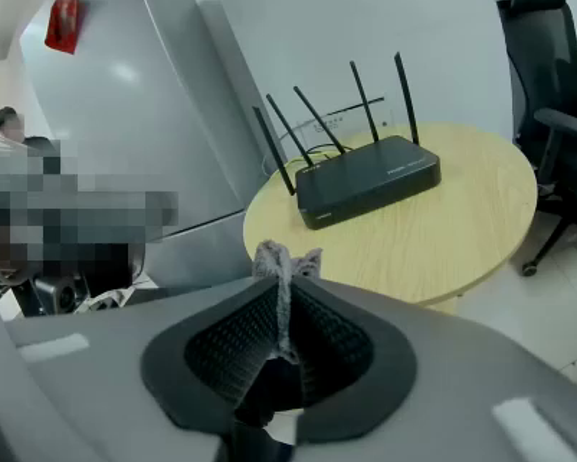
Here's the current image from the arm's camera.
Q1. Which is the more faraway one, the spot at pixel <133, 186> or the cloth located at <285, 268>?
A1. spot at pixel <133, 186>

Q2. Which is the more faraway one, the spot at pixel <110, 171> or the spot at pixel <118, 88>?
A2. spot at pixel <110, 171>

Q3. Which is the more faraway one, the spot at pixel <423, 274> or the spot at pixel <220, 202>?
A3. spot at pixel <220, 202>

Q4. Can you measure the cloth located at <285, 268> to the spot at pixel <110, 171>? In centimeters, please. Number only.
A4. 67.0

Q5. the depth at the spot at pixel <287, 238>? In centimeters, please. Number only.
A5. 37.3

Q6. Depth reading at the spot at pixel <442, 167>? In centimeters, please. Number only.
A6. 33.5

